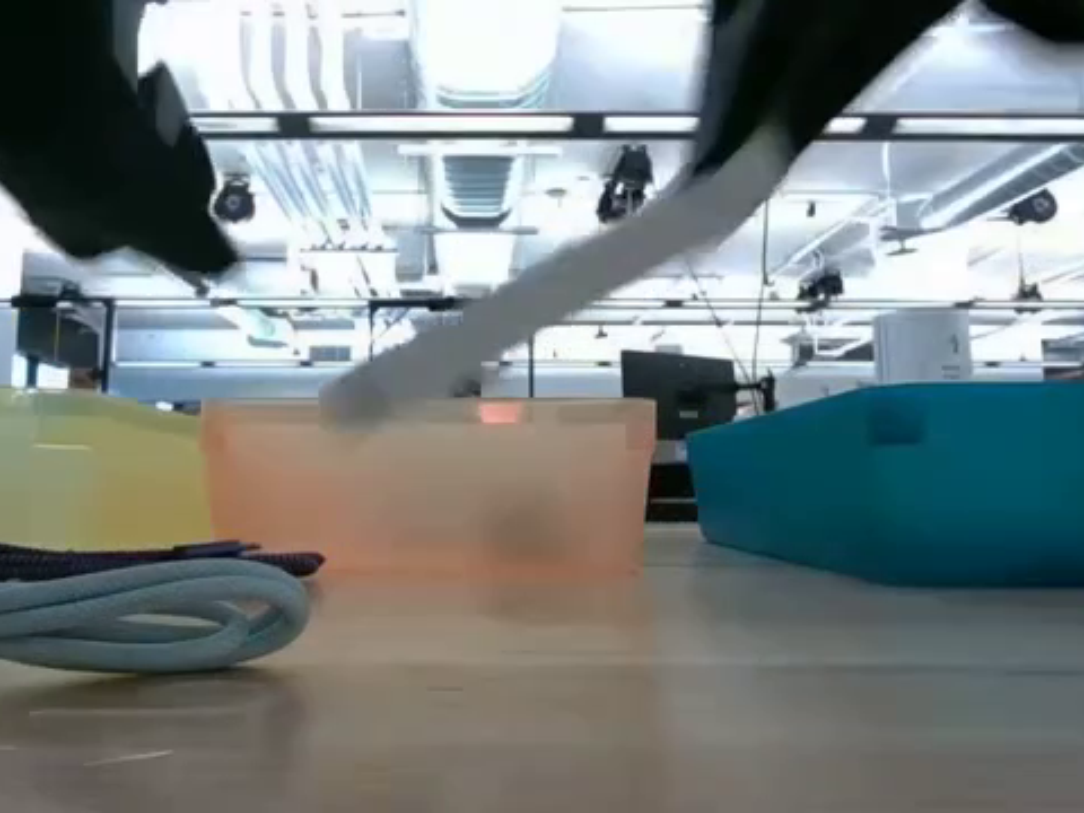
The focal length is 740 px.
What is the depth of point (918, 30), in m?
0.16
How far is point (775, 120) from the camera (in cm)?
17.8
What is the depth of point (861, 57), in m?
0.17
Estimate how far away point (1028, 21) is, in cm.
20.8
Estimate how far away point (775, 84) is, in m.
0.17
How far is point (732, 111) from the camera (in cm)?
17.3
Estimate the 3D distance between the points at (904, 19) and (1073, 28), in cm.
9.1
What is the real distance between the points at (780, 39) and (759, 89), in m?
0.01
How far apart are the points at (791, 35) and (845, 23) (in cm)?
1.8
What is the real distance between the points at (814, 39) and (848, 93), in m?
0.02
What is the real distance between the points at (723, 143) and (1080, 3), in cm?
12.5
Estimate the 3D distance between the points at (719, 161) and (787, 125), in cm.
1.7
